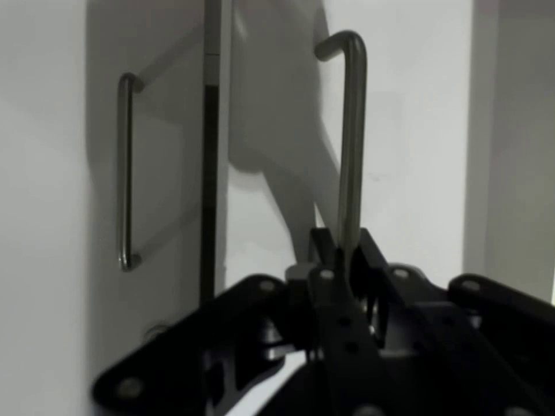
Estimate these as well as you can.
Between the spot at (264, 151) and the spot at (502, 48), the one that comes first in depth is the spot at (264, 151).
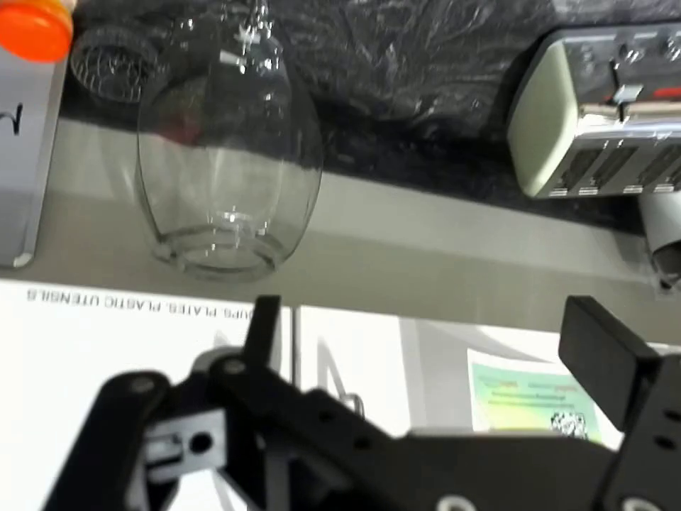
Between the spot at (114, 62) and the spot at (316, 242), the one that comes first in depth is the spot at (114, 62).
